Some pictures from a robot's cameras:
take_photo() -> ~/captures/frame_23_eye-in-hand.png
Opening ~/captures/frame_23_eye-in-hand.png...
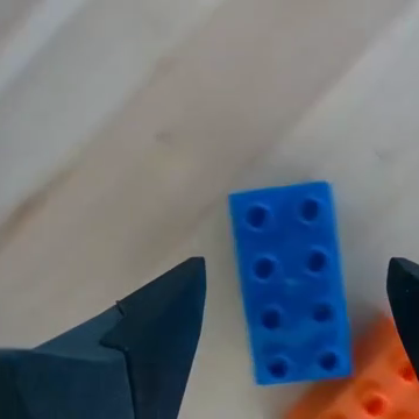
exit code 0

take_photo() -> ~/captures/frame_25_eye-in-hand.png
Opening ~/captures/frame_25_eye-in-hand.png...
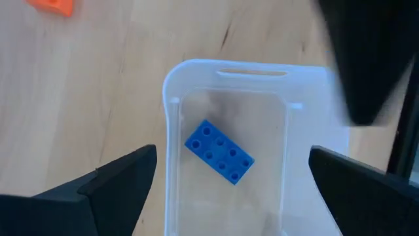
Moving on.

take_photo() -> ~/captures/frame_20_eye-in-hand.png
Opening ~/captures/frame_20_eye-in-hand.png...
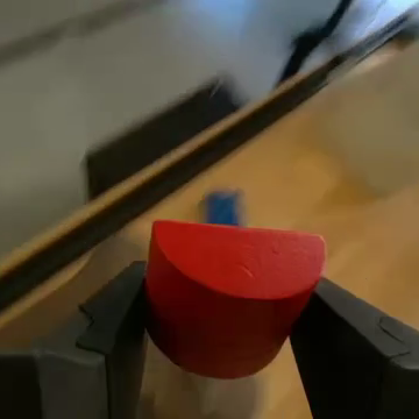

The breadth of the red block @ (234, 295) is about 3.4 centimeters.
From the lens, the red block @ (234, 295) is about 7.0 centimeters away.
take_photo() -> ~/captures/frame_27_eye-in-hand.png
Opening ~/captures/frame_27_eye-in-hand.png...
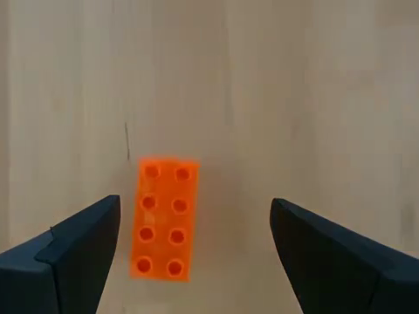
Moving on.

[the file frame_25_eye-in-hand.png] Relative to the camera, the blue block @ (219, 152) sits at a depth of 19.8 centimeters.
